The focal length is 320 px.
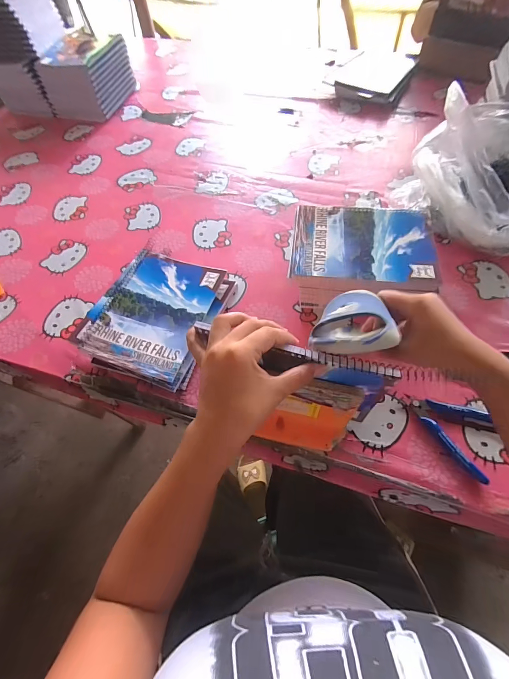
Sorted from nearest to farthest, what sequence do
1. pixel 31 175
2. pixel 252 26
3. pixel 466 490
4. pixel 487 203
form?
1. pixel 466 490
2. pixel 487 203
3. pixel 31 175
4. pixel 252 26

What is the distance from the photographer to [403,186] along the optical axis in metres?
0.629

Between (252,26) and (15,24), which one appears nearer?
(15,24)

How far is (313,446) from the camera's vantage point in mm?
390

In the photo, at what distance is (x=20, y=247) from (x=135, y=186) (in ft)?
0.858

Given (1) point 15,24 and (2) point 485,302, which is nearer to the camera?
(2) point 485,302

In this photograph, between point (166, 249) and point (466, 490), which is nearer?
point (466, 490)

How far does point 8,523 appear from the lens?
118.2 centimetres

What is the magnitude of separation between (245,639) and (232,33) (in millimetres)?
2158

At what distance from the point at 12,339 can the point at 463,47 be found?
126.0 cm

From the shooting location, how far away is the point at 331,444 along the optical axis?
390 millimetres

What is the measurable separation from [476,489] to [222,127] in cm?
90.6

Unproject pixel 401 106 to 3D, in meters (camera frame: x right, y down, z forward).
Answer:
(0.381, -0.603, 0.822)

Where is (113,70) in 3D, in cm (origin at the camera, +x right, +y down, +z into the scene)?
(-36.8, -70.4, 82.9)

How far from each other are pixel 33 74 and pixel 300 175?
2.404 feet

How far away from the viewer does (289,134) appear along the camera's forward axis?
2.537 feet

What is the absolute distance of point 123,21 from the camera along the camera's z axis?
68.88 inches

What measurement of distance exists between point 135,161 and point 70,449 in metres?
1.187

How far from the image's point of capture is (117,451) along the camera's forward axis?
4.467 feet

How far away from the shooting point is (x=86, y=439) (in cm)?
138.5

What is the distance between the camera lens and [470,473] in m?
0.366

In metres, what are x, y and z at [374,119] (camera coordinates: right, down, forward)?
(0.304, -0.559, 0.806)

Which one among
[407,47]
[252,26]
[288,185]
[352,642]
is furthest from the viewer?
[252,26]
